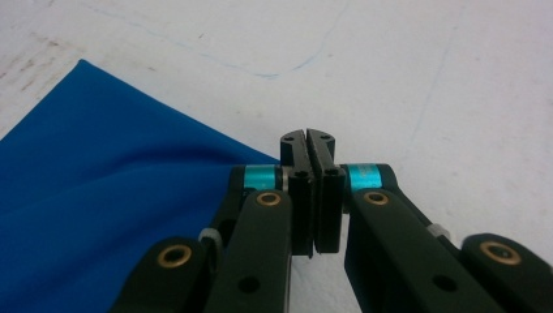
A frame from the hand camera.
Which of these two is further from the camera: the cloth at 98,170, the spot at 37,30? The spot at 37,30.
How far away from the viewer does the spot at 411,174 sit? That's 14.2 centimeters.
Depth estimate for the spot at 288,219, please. Looks like 6.6 centimeters.
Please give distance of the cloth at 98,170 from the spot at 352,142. About 13.4 centimeters apart.
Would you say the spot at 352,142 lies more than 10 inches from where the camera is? no
